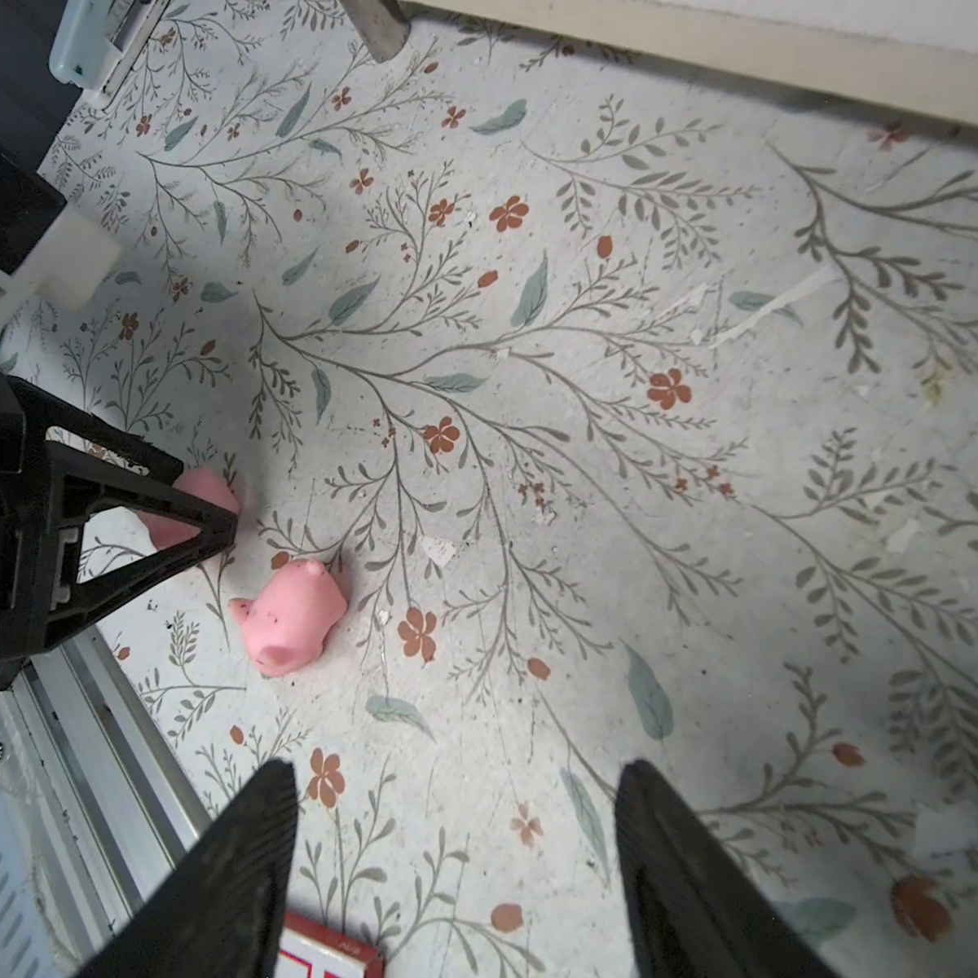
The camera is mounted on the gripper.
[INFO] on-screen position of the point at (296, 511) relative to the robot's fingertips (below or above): above
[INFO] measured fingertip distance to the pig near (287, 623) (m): 0.130
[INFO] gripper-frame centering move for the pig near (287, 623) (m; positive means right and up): (-0.062, -0.052)
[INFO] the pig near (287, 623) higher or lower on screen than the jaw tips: higher
